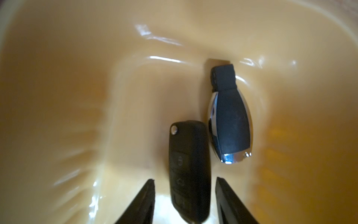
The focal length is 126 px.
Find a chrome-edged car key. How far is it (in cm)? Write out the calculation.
Location: (230, 123)
Opposite edges: (208, 118), (248, 110)
Size in pixels = √((248 - 208)² + (118 - 110)²) = 41 px
Physical size ≈ 3.1 cm
Depth = focal length × physical size / size in pixels = 126 × 3.1 / 41 = 9.5 cm
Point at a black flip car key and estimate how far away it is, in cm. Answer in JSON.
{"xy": [188, 164], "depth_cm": 8.4}
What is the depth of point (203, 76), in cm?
10.9
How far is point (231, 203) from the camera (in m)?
0.06
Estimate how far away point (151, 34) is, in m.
0.09
